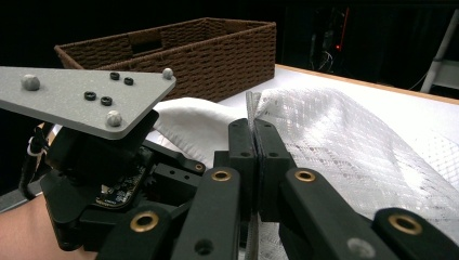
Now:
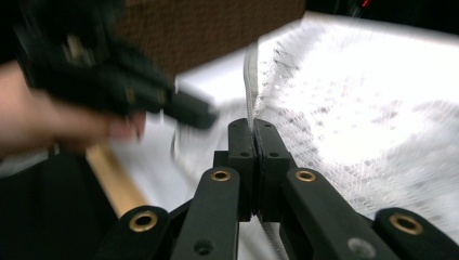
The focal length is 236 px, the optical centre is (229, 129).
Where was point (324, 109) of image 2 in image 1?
hidden
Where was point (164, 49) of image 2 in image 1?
hidden
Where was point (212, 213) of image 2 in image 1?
on the gripper
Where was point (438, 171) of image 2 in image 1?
hidden
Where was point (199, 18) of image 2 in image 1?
[180, 76]
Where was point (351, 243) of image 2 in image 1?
on the gripper
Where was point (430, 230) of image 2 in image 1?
on the gripper
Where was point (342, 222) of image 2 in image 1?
on the gripper
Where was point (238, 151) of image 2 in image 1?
on the gripper
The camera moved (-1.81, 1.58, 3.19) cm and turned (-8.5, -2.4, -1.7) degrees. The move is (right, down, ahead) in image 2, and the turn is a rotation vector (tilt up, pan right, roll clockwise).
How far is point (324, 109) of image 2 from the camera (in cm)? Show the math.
Same point in image 1: hidden, so can't triangulate
Depth ≈ 27.3 cm
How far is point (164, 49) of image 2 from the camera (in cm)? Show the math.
Same point in image 1: hidden, so can't triangulate
Depth ≈ 33.4 cm
